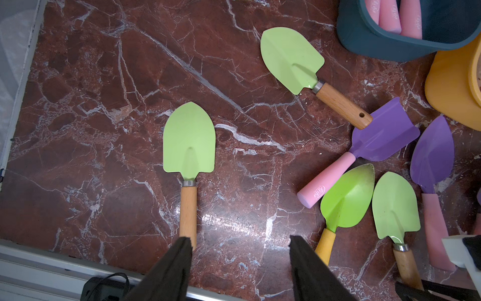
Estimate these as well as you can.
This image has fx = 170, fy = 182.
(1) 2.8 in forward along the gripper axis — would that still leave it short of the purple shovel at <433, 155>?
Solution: Yep.
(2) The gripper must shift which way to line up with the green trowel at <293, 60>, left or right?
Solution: right
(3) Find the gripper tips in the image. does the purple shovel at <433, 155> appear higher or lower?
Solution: Higher.
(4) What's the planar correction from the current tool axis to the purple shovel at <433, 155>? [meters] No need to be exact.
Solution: 0.31 to the right, 0.04 down
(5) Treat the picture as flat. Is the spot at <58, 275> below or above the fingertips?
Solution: Below.
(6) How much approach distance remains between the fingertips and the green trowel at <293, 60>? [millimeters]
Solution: 221
